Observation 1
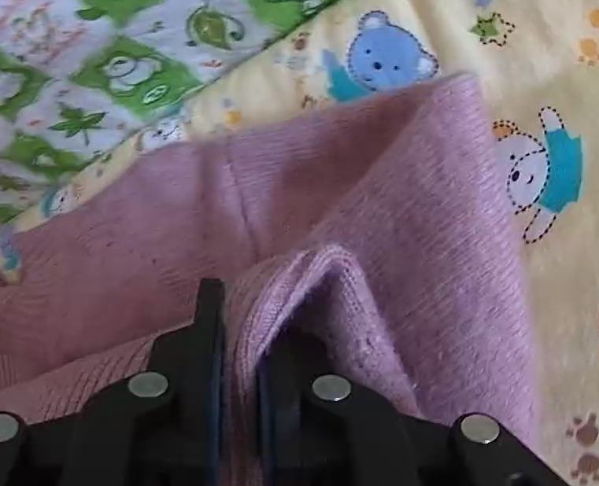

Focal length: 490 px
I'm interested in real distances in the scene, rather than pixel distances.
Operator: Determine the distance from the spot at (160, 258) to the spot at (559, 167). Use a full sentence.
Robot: From the spot at (160, 258) to the spot at (559, 167) it is 12.0 centimeters.
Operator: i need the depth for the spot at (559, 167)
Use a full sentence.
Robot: Seen from the camera, the spot at (559, 167) lies at a depth of 10.5 centimeters.
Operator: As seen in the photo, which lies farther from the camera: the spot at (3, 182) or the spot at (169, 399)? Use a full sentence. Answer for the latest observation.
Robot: Depth comparison of the spot at (3, 182) and the spot at (169, 399): the farther is the spot at (3, 182).
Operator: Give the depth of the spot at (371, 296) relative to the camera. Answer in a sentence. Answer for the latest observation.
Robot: The distance from the camera to the spot at (371, 296) comes out to 10.7 centimeters.
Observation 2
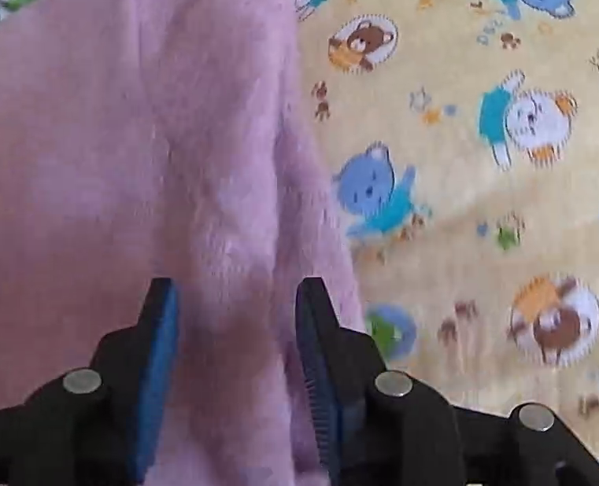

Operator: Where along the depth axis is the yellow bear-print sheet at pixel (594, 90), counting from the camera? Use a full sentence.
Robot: The yellow bear-print sheet at pixel (594, 90) sits 14.2 centimeters from the camera.
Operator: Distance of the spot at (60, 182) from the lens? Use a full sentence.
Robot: Relative to the camera, the spot at (60, 182) sits at a depth of 17.8 centimeters.
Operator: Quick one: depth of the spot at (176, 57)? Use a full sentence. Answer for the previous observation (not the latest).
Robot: The picture puts the spot at (176, 57) at a depth of 16.6 centimeters.
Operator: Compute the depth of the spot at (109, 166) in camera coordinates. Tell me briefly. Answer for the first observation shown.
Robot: The spot at (109, 166) is at a depth of 20.5 centimeters.
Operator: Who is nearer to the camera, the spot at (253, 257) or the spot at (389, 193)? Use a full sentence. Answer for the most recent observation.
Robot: Of the spot at (389, 193) and the spot at (253, 257), the one nearer the lens is the spot at (253, 257).
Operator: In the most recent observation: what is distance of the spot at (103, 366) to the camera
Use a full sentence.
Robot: The estimated depth of the spot at (103, 366) from the camera is 8.7 centimeters.
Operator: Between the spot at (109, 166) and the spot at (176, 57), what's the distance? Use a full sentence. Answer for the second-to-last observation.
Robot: The vector from the spot at (109, 166) to the spot at (176, 57) has a length of 6.6 centimeters.
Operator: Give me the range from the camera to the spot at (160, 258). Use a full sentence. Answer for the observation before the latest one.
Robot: Seen from the camera, the spot at (160, 258) lies at a depth of 15.3 centimeters.
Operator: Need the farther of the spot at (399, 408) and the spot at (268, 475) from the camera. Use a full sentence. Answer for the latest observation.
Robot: Comparing the spot at (268, 475) and the spot at (399, 408), the more distant object is the spot at (268, 475).
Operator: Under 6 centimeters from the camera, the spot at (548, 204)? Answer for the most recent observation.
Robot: Nope.
